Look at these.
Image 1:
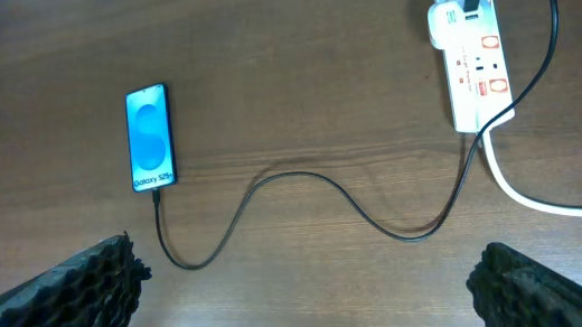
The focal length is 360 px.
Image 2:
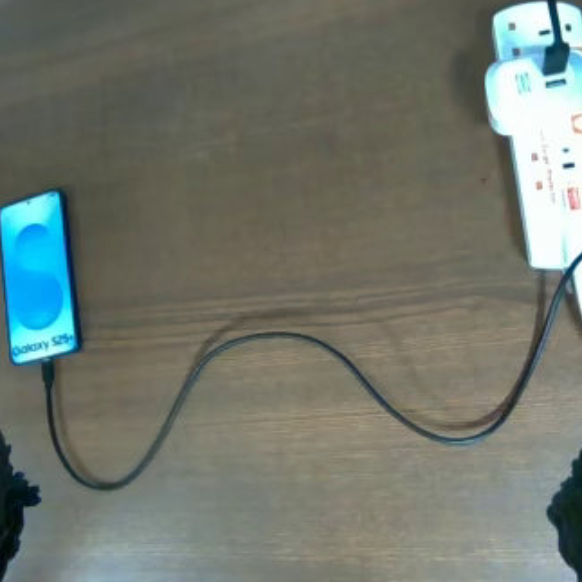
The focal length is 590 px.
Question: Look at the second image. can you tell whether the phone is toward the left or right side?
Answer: left

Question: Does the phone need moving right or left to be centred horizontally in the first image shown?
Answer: right

